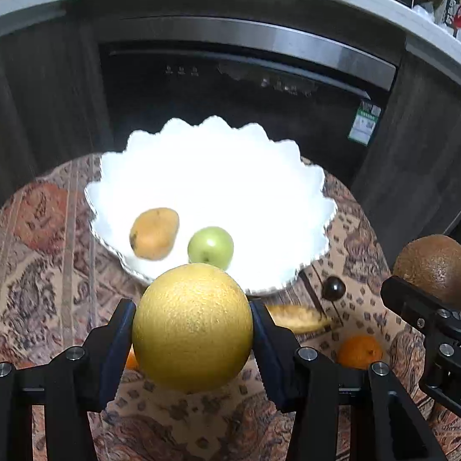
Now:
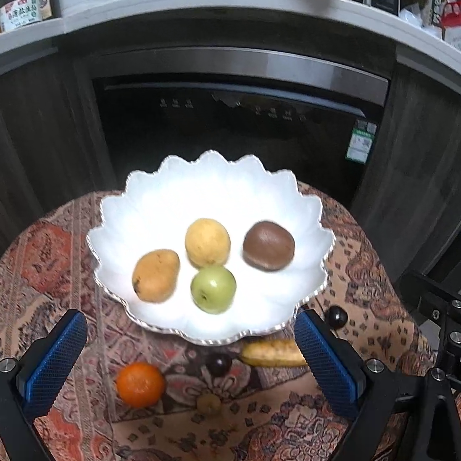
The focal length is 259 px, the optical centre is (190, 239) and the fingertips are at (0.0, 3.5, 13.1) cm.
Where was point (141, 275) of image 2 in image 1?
[139, 231]
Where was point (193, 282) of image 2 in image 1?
[191, 241]
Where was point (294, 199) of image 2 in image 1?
[296, 169]
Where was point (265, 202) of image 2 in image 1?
[267, 168]
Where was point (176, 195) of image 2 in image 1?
[177, 156]
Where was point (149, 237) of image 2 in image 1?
[148, 195]
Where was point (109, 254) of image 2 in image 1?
[107, 208]
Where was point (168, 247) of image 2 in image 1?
[168, 206]
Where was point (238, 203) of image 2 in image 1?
[241, 167]
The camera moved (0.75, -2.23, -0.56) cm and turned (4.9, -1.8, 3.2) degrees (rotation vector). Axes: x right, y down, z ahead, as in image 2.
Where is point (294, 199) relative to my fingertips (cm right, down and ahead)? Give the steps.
Same point in image 1: (296, 169)
Lens distortion: too large to triangulate
Depth by eye ≈ 32.7 cm
Right of the camera ≈ 14.1 cm
Down from the camera ≈ -5.3 cm
From the fingertips = (right, down, depth) − fingertips = (14.1, -5.3, 32.7) − (0.0, 3.5, 13.1) = (14.1, -8.8, 19.6) cm
Between the fingers? no
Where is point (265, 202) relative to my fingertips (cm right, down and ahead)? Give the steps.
Same point in image 1: (267, 168)
Lens distortion: too large to triangulate
Depth by eye ≈ 35.7 cm
Right of the camera ≈ 10.8 cm
Down from the camera ≈ -5.3 cm
From the fingertips = (right, down, depth) − fingertips = (10.8, -5.3, 35.7) − (0.0, 3.5, 13.1) = (10.8, -8.8, 22.6) cm
Between the fingers? no
